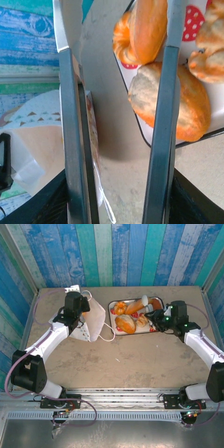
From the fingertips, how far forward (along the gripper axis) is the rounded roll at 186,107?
4.9 inches
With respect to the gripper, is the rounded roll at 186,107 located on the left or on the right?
Right
